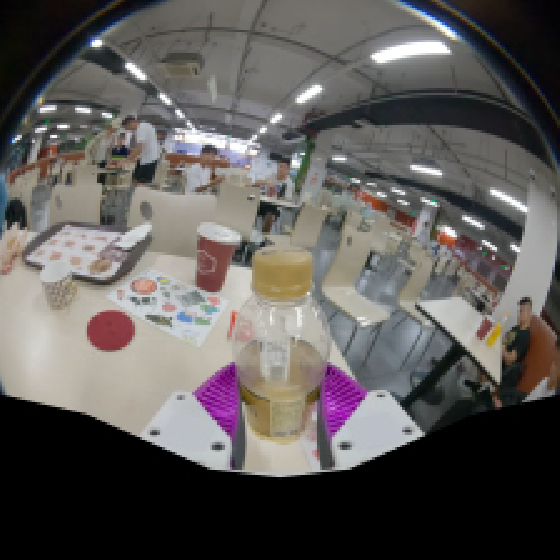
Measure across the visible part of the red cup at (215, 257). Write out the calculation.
Actual span ≈ 6.4 cm
Edge pixels: (199, 256), (232, 258)
Apparent span = √((232 - 199)² + (258 - 256)²) = 33 px
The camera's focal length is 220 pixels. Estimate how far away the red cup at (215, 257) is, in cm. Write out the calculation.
Depth = focal length × actual span / apparent span = 220 × 6.4 / 33 = 42.7 cm
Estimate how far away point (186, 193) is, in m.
2.20
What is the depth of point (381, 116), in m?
2.89
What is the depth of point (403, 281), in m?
4.37
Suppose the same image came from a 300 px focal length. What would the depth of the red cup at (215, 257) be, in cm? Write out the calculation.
Depth = focal length × actual span / apparent span = 300 × 6.4 / 33 = 58.2 cm
